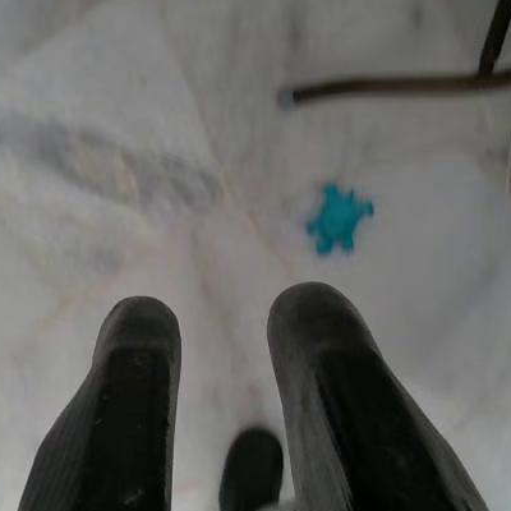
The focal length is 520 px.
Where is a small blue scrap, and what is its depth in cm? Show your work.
Pixel: (334, 228)
Edge pixels: (325, 254), (353, 189)
Size in the image = √((353 − 325)² + (254 − 189)²) = 71 px
Real size ≈ 9.2 cm
Depth = focal length × real size ÷ size in the image = 520 × 9.2 ÷ 71 = 67.4 cm
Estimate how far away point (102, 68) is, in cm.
69.6
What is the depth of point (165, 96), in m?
0.69
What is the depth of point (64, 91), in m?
0.69
